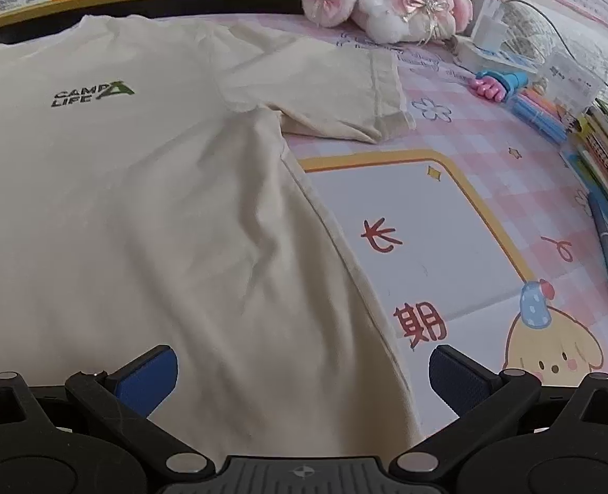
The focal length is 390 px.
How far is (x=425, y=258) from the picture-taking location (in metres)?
0.240

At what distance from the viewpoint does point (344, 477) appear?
5.2cm

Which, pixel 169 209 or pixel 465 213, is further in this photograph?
pixel 465 213

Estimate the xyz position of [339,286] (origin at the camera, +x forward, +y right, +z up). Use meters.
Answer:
(0.212, 0.019, -0.021)

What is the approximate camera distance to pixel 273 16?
1.492 feet

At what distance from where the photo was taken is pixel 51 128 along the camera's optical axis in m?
0.256

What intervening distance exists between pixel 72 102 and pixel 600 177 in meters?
0.532

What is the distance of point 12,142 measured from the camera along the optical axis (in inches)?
9.48

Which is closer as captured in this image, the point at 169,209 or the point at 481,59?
the point at 169,209

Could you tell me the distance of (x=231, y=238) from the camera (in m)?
0.221

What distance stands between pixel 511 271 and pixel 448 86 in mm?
261

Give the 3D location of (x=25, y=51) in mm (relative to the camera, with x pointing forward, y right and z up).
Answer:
(317, -314, 223)

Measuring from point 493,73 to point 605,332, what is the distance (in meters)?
0.335

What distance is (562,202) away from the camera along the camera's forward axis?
1.029 ft

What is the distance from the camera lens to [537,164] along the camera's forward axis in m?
0.344

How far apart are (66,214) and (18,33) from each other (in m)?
0.396

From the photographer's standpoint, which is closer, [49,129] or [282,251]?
[282,251]

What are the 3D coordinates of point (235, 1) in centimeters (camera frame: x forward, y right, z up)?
(46.5, -9.4, 34.3)

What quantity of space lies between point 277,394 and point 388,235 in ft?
0.409

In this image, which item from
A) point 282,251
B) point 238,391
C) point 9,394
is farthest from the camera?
point 282,251

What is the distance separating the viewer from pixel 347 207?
0.255 metres

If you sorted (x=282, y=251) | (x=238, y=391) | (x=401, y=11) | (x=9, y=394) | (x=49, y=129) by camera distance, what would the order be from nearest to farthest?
(x=9, y=394) → (x=238, y=391) → (x=282, y=251) → (x=49, y=129) → (x=401, y=11)

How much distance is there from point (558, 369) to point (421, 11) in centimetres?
43.6
